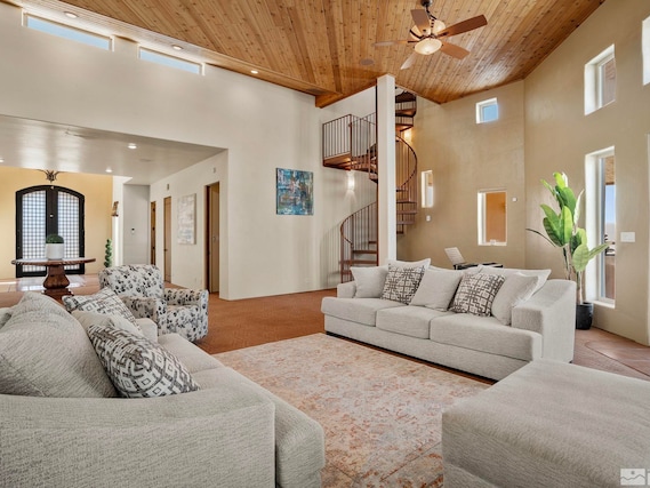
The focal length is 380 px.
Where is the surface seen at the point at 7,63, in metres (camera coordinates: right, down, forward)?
(-4.12, -2.34, 4.95)

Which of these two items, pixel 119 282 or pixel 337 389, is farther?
pixel 119 282

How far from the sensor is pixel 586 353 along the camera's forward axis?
382 centimetres

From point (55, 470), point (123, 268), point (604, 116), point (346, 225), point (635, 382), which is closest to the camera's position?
point (55, 470)

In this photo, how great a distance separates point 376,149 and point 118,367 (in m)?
6.67

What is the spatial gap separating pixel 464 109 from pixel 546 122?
85.3 inches

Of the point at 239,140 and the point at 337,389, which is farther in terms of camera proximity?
the point at 239,140

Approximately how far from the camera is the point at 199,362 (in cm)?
219

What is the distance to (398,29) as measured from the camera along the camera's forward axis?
5381 mm

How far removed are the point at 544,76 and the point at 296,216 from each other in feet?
16.6

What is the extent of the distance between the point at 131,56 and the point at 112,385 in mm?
6035

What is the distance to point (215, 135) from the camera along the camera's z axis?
678cm

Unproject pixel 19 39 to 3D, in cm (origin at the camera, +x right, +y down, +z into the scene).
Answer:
(-400, -268, 501)

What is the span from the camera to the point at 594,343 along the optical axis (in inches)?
166

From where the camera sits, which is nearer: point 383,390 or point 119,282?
point 383,390

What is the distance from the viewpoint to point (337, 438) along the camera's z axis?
2.15 meters

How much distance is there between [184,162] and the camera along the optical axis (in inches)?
324

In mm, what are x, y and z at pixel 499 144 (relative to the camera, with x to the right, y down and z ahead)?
(3497, -1989, 7658)

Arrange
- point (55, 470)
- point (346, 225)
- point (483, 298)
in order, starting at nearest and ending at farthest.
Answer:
point (55, 470), point (483, 298), point (346, 225)

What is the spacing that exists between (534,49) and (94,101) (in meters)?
6.76

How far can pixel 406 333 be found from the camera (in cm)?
356

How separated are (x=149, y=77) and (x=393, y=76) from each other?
412cm

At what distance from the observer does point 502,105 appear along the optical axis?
7.60 m
